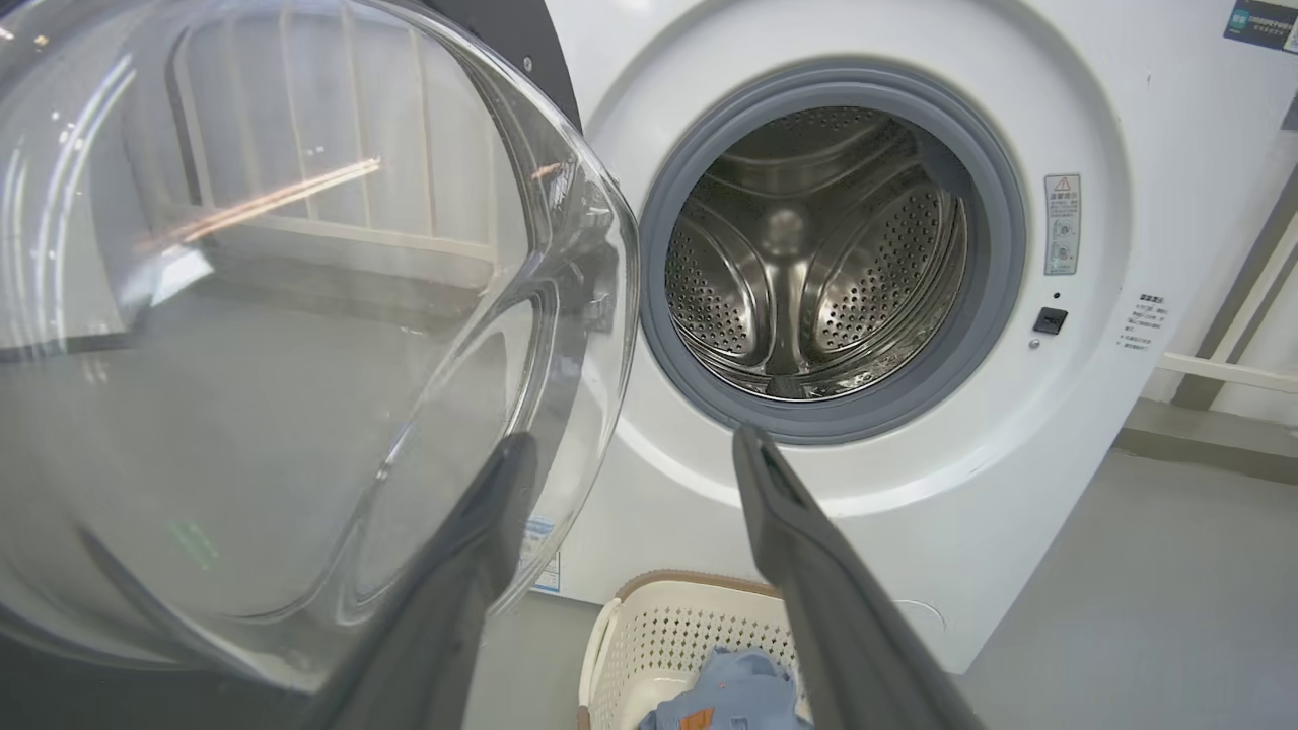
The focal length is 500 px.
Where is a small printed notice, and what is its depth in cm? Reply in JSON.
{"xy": [1147, 317], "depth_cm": 37.9}
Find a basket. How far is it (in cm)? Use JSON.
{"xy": [677, 611], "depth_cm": 54.1}
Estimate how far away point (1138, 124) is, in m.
0.333
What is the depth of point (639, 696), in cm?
53.3
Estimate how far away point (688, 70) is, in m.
0.374
